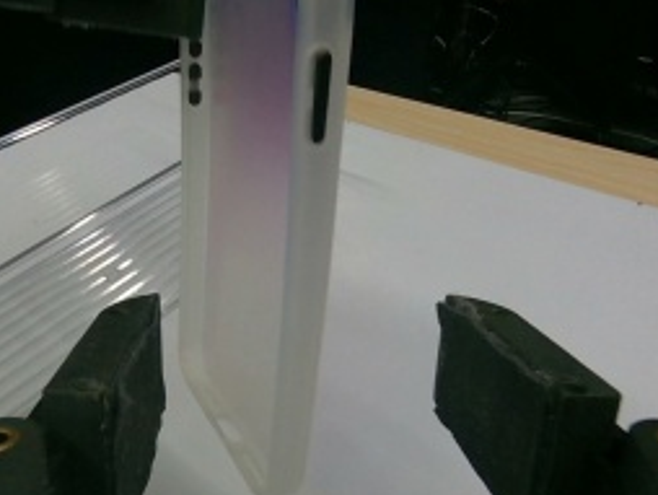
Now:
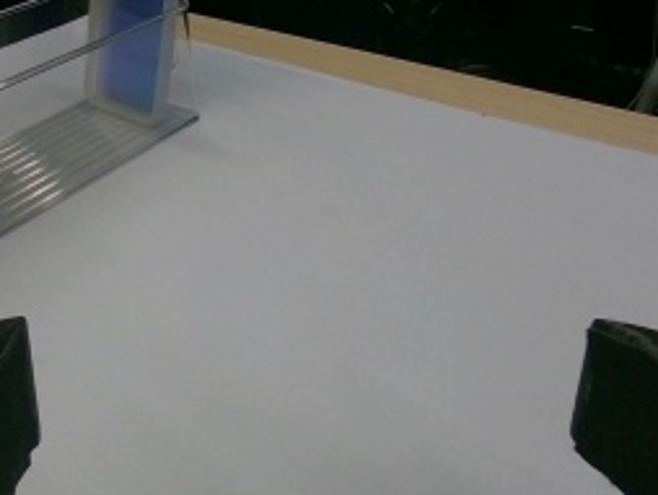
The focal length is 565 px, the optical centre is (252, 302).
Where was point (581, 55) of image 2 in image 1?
[642, 88]
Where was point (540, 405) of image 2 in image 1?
out of view
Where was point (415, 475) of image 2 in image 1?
out of view
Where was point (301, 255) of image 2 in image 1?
hidden
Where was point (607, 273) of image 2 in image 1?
out of view
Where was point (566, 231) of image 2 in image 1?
out of view
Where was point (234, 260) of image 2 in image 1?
[392, 396]
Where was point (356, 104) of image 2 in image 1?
[487, 189]
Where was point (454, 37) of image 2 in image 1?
[505, 69]
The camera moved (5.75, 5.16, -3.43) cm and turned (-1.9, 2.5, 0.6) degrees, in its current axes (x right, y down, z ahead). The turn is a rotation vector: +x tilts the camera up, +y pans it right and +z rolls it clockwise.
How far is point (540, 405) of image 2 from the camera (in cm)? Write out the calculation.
Same point in image 1: out of view, so can't triangulate
Estimated depth ≈ 20.5 cm
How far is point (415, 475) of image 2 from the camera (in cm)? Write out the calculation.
Same point in image 1: out of view, so can't triangulate
Estimated depth ≈ 18.9 cm
